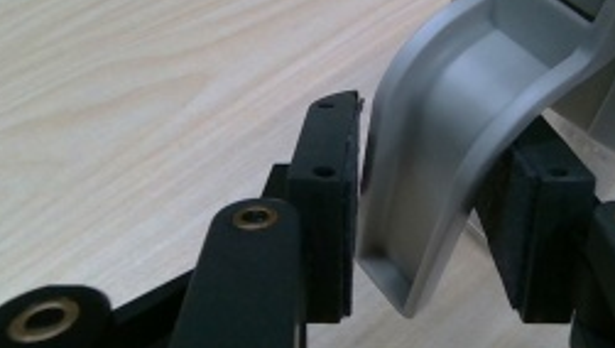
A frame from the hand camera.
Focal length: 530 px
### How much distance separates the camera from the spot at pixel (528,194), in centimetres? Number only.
7.8

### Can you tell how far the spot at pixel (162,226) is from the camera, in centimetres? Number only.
16.9

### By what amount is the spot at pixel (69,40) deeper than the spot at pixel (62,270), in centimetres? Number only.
5.0

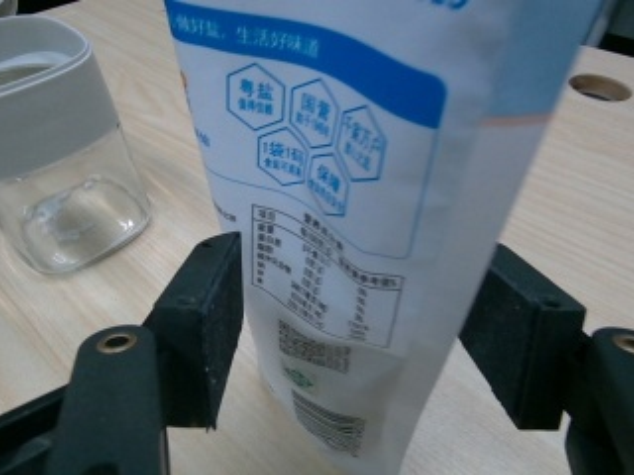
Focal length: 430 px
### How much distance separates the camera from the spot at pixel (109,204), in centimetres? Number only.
22.2

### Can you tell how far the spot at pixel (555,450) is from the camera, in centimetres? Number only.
17.3

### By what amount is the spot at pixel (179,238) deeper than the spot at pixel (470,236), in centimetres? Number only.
17.8

